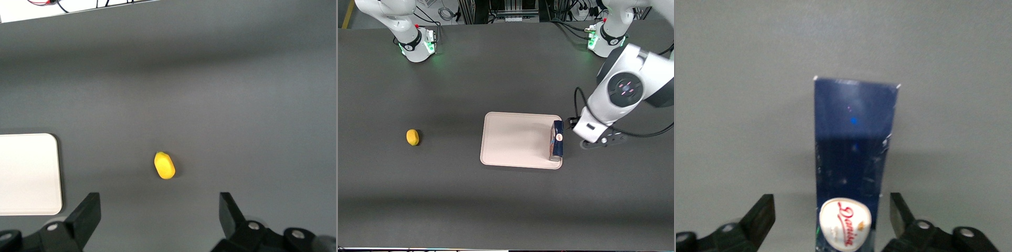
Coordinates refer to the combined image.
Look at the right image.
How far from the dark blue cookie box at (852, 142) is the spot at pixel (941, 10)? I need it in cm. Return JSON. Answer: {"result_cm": 16.0}
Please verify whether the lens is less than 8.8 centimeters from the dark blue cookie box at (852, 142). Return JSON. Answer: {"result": false}
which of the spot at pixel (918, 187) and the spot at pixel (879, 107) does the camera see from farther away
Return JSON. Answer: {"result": "spot at pixel (918, 187)"}
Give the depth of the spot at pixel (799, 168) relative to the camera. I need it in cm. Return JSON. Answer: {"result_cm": 23.6}
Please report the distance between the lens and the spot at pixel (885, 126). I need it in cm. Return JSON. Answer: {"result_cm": 12.4}
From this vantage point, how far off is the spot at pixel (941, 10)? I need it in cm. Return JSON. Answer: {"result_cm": 19.0}
